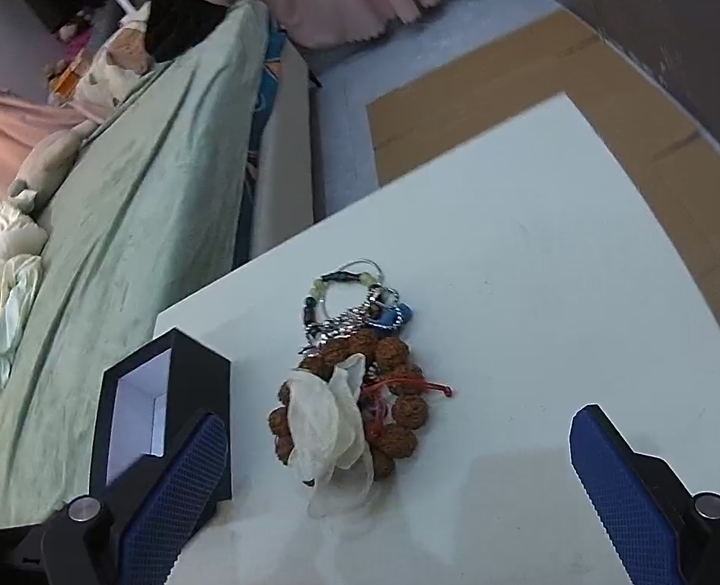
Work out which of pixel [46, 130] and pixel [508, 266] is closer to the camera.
Pixel [508, 266] is closer to the camera.
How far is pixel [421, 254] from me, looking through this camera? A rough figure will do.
Around 31 centimeters.
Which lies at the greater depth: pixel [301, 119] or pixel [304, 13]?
Pixel [304, 13] is further away.
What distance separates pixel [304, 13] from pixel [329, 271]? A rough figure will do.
149 centimeters
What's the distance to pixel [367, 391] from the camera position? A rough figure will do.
Somewhere near 25 centimeters.
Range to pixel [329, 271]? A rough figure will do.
I'd say 36 centimeters.
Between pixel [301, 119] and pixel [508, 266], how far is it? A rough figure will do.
Approximately 110 centimeters.
